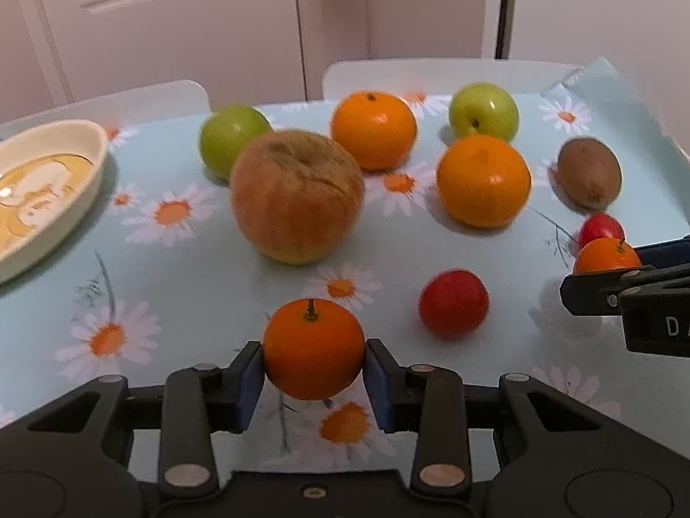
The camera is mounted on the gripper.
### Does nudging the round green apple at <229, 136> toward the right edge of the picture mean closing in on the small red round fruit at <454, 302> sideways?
yes

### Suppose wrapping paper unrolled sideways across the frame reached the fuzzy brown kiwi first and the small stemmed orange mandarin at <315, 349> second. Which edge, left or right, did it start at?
right

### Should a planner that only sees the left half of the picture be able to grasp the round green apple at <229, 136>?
yes

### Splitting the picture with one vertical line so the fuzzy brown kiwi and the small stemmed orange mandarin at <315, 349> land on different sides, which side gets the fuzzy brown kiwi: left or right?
right

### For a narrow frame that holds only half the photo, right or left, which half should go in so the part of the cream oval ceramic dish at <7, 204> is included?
left

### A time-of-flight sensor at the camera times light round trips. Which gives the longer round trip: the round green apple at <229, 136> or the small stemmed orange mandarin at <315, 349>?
the round green apple

